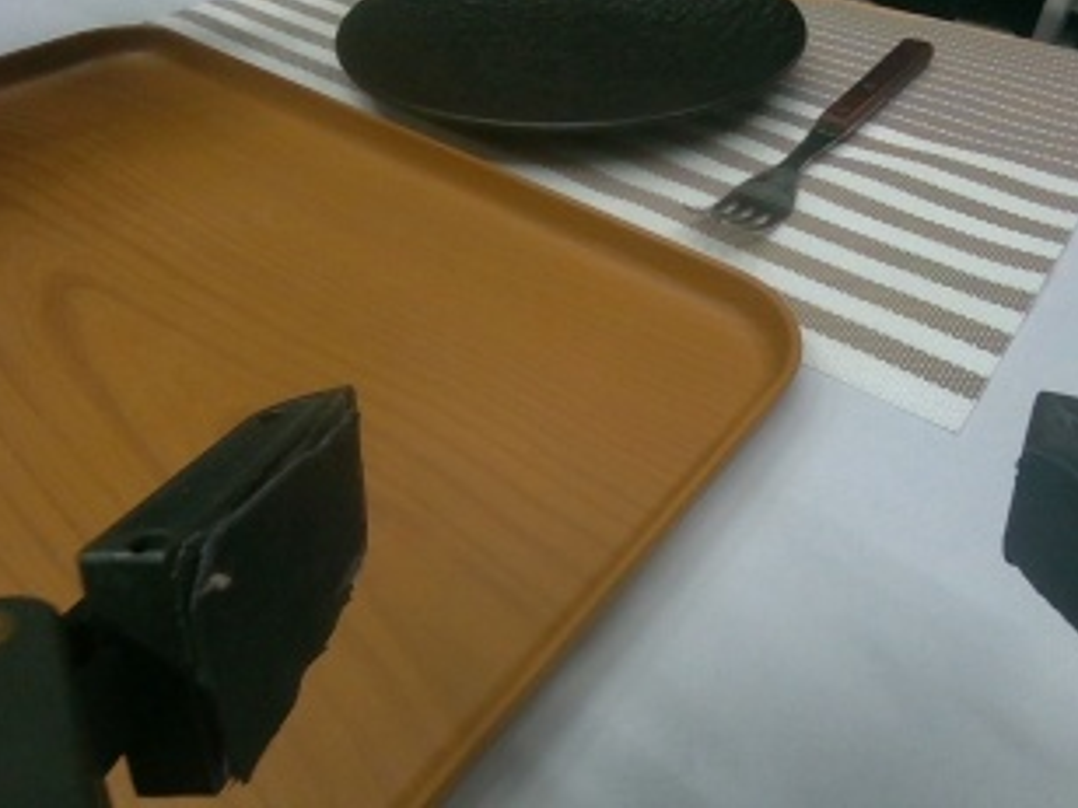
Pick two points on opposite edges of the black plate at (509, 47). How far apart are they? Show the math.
Actual size: about 20.1 cm
Edges: (337, 48), (803, 48)
Size in pixels = 803 - 337 = 466 px
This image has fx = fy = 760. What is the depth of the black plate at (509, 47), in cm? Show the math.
Depth = focal length * actual size / size in pixels = 760 * 20.1 / 466 = 32.8 cm
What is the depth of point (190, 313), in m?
0.238
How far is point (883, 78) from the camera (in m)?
0.336
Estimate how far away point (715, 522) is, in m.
0.186
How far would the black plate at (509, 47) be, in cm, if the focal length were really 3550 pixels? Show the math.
Depth = focal length * actual size / size in pixels = 3550 * 20.1 / 466 = 153.1 cm
